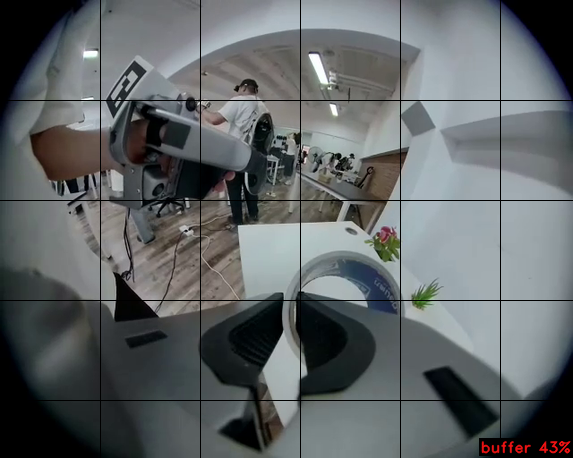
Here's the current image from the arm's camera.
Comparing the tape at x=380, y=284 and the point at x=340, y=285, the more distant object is the point at x=340, y=285.
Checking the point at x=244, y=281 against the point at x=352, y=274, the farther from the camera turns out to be the point at x=244, y=281.
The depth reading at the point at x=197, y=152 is 8.3 cm.
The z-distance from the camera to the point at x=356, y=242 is 55.8 cm.
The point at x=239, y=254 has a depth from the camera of 139.1 cm.
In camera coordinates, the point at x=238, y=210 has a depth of 174.9 cm.
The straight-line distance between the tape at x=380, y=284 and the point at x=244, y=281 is 30.0 cm.
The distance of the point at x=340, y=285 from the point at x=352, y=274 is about 27.8 cm.
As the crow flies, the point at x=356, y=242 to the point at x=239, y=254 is 120.2 cm.
